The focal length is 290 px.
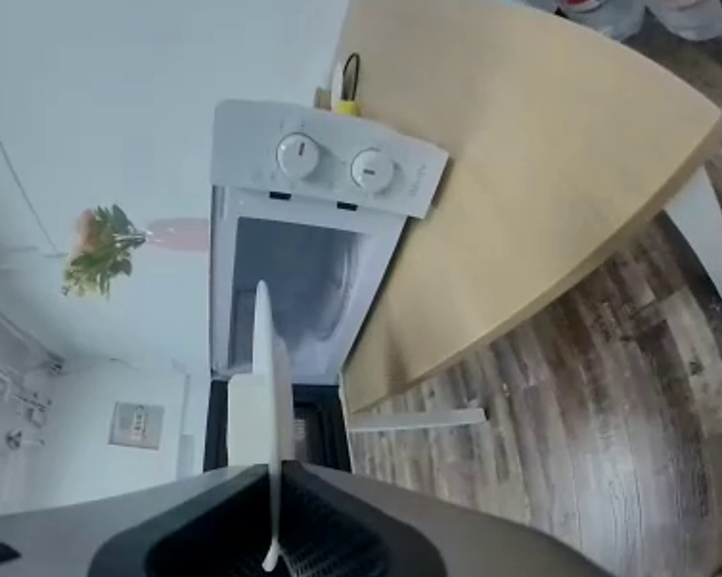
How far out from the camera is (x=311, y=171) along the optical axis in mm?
264

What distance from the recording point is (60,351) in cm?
191.5

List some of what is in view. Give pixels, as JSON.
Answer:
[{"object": "microwave", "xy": [315, 244]}, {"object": "plate", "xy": [265, 376]}]

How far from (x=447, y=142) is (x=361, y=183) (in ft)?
0.420

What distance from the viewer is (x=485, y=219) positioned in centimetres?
27.8

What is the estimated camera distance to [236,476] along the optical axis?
8.0 centimetres

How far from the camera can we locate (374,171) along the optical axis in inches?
11.18

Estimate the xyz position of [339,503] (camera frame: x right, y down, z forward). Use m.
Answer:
(-0.003, 0.062, 0.072)

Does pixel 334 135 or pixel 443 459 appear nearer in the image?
pixel 334 135

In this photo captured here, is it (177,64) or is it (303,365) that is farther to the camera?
(177,64)

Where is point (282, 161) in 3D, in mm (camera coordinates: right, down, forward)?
(-68, -119, 254)

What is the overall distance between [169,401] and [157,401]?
4.99 inches

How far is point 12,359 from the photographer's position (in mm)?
1319

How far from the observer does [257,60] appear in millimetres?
765

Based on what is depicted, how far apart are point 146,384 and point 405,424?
9.258 feet

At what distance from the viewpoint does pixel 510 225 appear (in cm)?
25.1

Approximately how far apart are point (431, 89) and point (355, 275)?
273mm

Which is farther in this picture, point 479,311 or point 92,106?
point 92,106
